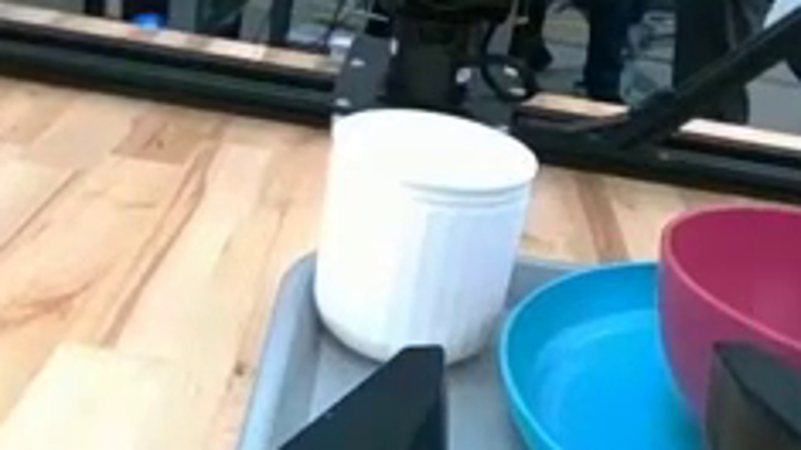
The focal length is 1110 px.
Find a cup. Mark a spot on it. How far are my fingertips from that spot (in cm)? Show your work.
Where the fingertips would meet: pixel (591, 396), depth: about 11.0 cm
Cup: pixel (424, 226), depth: about 43.4 cm
Forward = object depth - fingertip depth = 43.4 - 11.0 = 32.4 cm
Right of the fingertips: about -3.6 cm
Down from the fingertips: about -1.0 cm
Straight-line distance = sqrt(forward^2 + right^2 + down^2) = sqrt(32.4^2 + (-3.6)^2 + (-1.0)^2) = 32.6 cm
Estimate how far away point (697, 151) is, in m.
0.810
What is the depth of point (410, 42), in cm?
73.2
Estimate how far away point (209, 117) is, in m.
0.732
